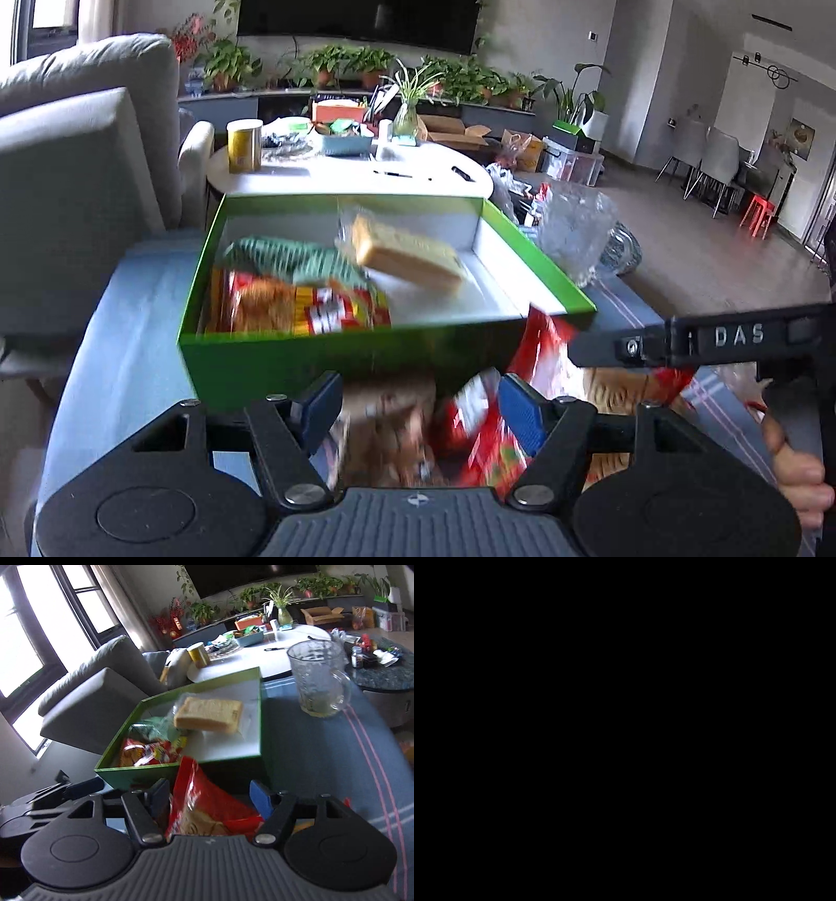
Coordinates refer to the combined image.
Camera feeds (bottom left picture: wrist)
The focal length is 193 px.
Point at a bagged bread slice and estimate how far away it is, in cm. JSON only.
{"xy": [209, 716], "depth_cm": 30.3}
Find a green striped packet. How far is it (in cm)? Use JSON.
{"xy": [153, 730], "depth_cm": 32.6}
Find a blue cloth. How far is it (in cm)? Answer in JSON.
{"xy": [323, 761], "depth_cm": 20.6}
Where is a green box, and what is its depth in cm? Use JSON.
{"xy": [145, 771], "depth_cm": 23.6}
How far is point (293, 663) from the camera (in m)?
0.228
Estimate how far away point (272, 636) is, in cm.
88.4
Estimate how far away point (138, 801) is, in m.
0.081
